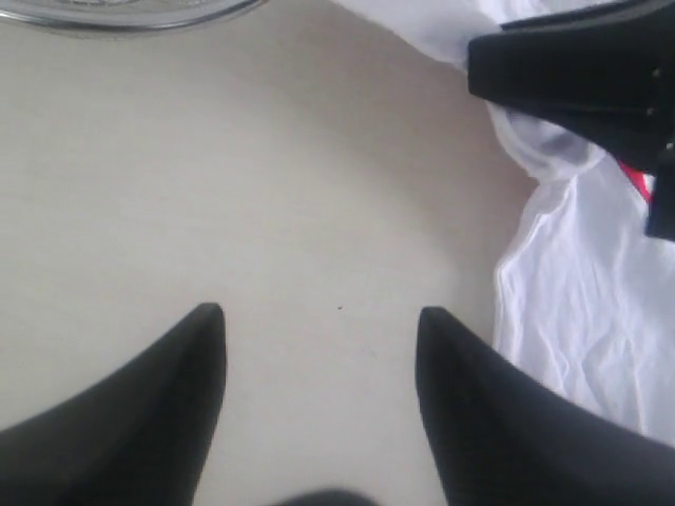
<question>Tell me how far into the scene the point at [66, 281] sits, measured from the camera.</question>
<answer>Its depth is about 0.19m.</answer>
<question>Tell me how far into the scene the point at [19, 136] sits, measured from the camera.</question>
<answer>Its depth is about 0.20m.</answer>
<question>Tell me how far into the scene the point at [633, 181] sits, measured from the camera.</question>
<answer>Its depth is about 0.29m.</answer>
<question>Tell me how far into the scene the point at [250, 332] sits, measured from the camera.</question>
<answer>Its depth is about 0.21m.</answer>
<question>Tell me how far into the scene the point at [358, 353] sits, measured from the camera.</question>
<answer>Its depth is about 0.23m.</answer>
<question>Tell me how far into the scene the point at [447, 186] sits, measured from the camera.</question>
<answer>Its depth is about 0.27m.</answer>
